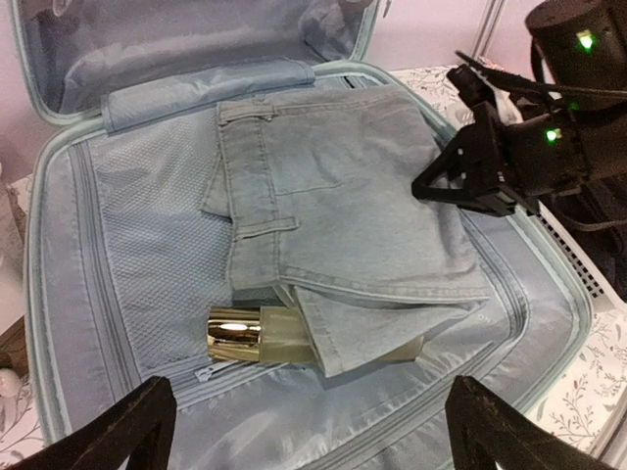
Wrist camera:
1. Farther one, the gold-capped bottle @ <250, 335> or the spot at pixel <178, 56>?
The spot at pixel <178, 56>
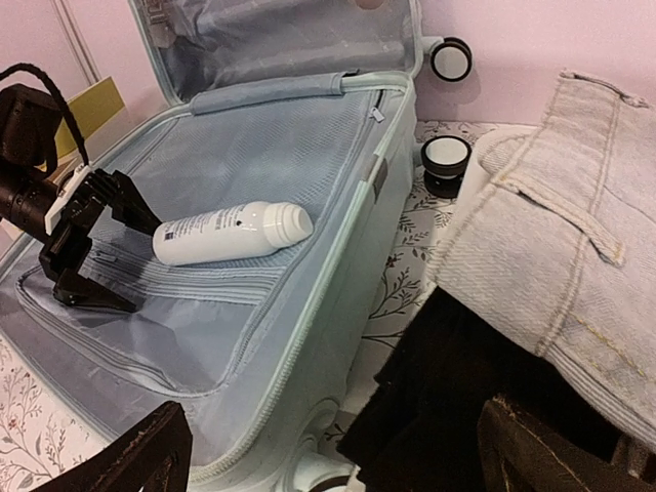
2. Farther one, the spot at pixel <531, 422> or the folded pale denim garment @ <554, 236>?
The folded pale denim garment @ <554, 236>
